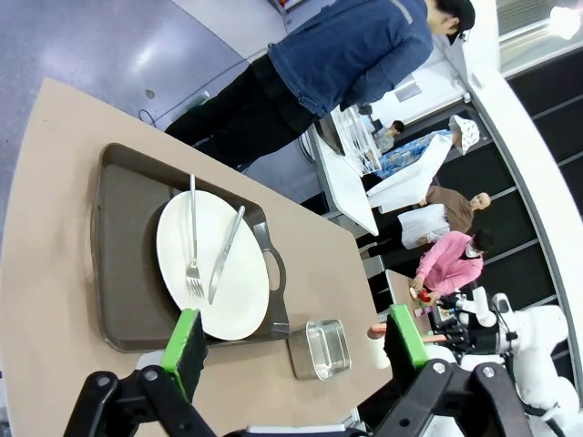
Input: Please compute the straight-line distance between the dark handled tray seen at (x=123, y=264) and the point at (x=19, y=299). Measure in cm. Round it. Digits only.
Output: 15
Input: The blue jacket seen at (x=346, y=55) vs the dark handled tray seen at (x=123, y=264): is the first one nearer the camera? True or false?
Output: false
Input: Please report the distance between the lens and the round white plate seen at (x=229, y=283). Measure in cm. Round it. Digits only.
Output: 54
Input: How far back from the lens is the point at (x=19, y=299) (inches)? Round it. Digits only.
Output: 10
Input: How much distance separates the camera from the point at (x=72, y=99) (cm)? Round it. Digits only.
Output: 39
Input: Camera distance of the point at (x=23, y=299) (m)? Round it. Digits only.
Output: 0.26
